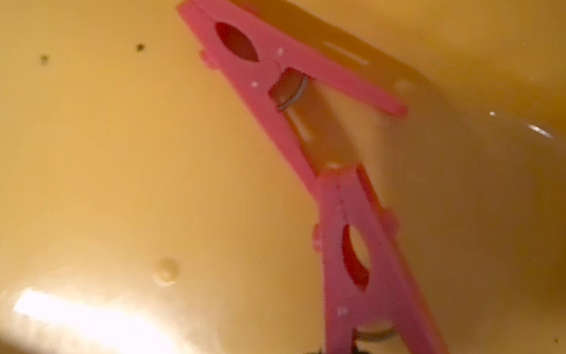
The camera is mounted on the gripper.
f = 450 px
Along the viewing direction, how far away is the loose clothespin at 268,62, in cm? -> Roughly 10.8 cm from the viewpoint.
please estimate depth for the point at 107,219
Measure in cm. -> Approximately 12.1 cm.
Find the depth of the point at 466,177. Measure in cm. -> Roughly 11.2 cm from the viewpoint.
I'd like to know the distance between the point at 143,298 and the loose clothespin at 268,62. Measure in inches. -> They're about 2.5 in apart.
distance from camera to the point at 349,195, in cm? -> About 10.1 cm from the camera.
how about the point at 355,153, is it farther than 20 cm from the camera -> no
